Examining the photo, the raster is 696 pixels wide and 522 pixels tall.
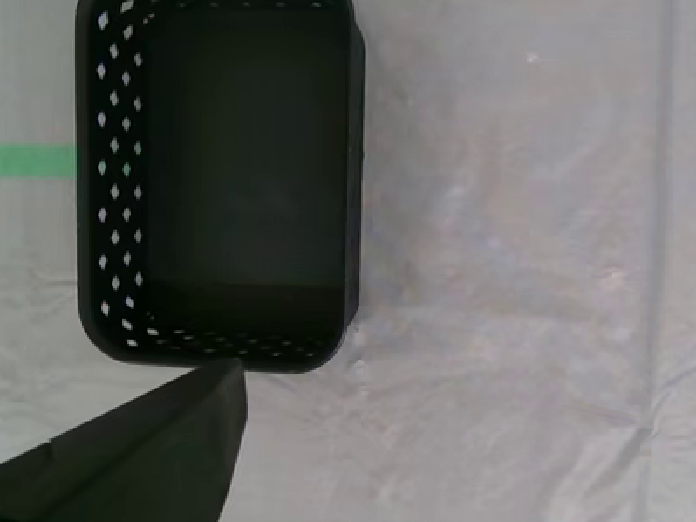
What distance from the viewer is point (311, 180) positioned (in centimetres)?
37.8

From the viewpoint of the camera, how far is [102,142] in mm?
357

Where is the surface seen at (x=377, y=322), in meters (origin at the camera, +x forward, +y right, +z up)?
(0.379, 0.017, -0.034)

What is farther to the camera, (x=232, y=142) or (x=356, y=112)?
(x=232, y=142)

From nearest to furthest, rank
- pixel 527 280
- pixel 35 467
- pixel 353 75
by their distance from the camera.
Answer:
pixel 35 467 < pixel 353 75 < pixel 527 280

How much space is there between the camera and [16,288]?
42.5 cm

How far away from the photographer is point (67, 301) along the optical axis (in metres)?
0.419

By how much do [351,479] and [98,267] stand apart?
17.9 centimetres

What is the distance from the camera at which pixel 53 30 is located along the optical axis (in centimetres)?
40.5

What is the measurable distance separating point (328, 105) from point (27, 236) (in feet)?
0.644

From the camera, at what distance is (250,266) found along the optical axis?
0.390 m

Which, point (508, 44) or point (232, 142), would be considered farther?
point (232, 142)

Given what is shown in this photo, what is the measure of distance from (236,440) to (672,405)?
1.020ft

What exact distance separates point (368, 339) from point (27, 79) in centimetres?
24.6

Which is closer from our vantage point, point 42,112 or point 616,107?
point 616,107

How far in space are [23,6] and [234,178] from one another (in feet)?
0.516

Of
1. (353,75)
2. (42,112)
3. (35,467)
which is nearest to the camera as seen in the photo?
(35,467)

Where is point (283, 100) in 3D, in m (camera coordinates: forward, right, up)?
(0.378, -0.034, 0.088)

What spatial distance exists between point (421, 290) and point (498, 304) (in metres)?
0.043

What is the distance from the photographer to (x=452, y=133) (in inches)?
14.19

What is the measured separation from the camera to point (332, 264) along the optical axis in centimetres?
38.0

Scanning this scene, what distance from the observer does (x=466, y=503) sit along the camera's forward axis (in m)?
0.377

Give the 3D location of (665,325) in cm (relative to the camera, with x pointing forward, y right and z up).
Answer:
(34.5, 16.9, -3.4)
